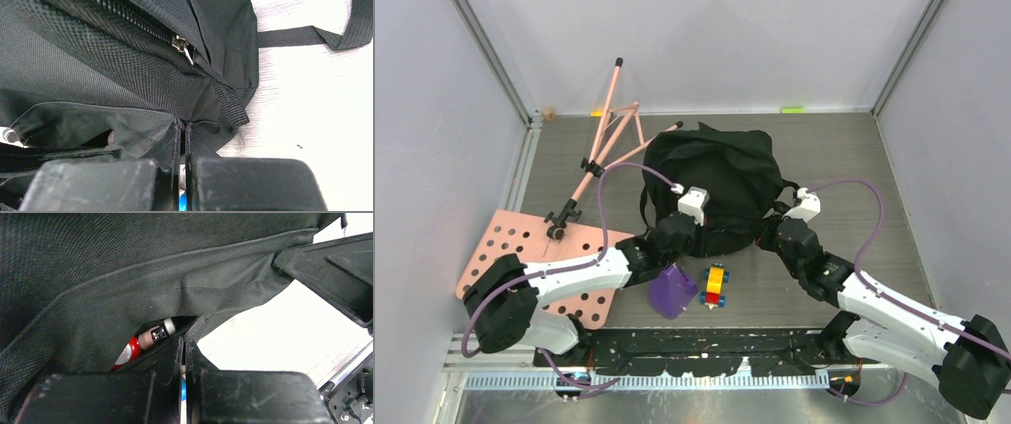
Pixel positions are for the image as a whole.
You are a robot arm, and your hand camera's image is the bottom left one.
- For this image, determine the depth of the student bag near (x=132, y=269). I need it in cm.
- approx. 9.7 centimeters
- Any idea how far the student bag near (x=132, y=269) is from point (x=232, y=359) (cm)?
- approx. 22.6 centimeters
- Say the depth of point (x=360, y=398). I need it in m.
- approx. 0.325 meters
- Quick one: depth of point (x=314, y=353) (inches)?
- approx. 12.9 inches
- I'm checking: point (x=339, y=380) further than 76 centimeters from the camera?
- nope
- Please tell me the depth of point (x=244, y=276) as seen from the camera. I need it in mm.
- approx. 145 millimeters
